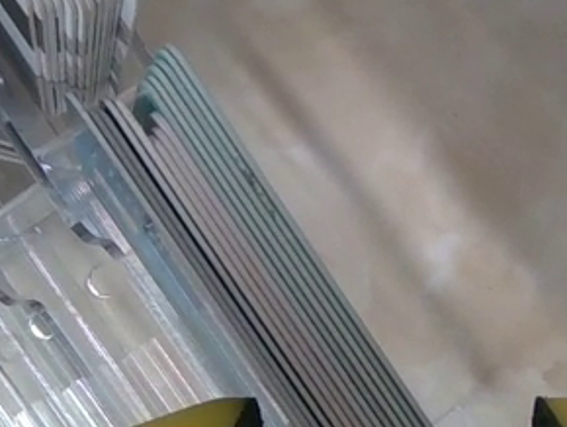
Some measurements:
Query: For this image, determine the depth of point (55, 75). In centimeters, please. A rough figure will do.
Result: 9 centimeters
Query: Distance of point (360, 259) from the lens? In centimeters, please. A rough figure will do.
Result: 21 centimeters
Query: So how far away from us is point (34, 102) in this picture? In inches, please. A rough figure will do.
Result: 4 inches
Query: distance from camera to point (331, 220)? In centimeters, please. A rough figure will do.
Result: 21 centimeters
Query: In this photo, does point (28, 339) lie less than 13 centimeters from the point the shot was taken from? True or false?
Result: False
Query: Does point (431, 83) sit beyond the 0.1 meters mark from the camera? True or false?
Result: True
